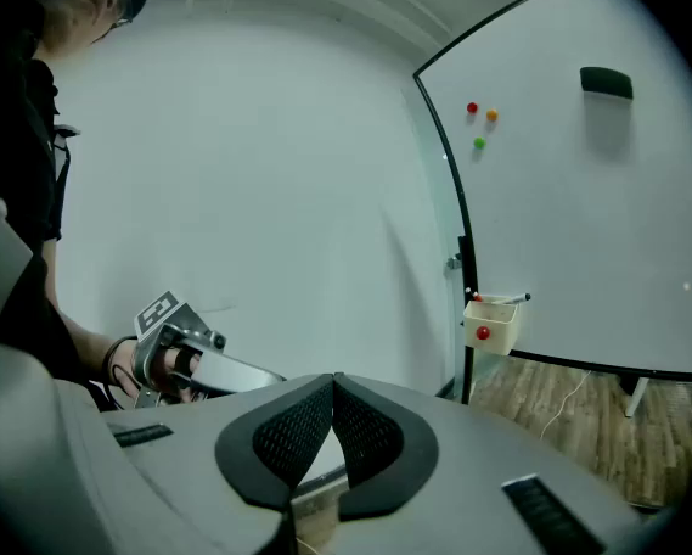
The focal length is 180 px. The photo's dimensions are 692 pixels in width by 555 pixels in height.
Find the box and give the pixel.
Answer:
[490,325]

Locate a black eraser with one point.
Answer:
(605, 82)

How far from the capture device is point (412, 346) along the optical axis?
0.983 meters

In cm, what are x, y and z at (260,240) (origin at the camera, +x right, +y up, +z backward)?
(-29.6, 13.1, -59.7)

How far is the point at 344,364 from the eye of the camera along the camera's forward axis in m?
0.753

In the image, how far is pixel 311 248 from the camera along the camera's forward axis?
693mm

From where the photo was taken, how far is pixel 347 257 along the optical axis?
77.3cm

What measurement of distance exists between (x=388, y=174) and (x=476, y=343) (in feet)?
2.976

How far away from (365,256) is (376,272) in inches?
3.69

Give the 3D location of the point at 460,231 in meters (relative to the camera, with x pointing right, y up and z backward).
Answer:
(0.777, 0.309, -1.126)

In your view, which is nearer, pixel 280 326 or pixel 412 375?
pixel 280 326

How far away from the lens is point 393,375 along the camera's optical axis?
904mm

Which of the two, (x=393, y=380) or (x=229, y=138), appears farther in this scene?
(x=393, y=380)

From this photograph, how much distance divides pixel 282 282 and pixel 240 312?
179mm

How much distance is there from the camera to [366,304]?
81.8 cm

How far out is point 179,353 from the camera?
123 mm

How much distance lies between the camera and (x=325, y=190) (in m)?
0.728

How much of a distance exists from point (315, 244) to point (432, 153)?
3.650ft

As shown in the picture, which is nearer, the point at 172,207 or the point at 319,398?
the point at 319,398
